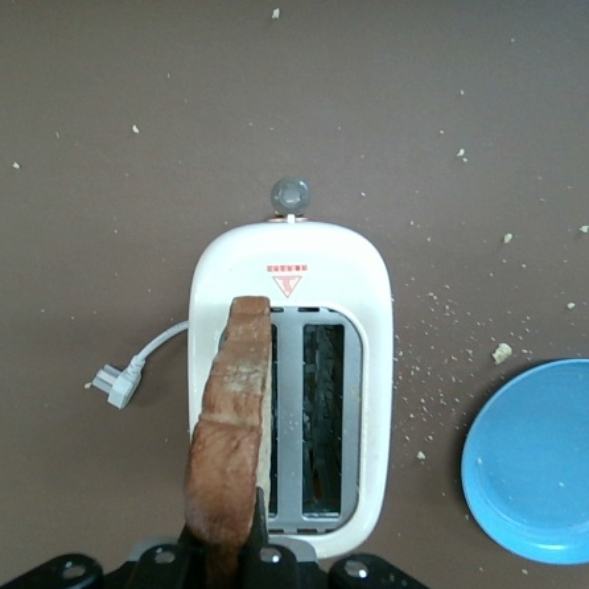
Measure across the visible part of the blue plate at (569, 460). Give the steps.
Actual size ≈ 19.7 cm
Opposite edges: (570, 359), (570, 564)
Apparent size = 564 − 359 = 205 px
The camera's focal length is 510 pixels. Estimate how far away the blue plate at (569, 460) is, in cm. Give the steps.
Depth = focal length × actual size / apparent size = 510 × 19.7 / 205 = 49.0 cm
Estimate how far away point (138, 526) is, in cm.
51.3
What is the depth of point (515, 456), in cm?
48.1
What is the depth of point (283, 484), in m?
0.34
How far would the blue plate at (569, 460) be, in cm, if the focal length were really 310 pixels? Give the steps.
Depth = focal length × actual size / apparent size = 310 × 19.7 / 205 = 29.8 cm
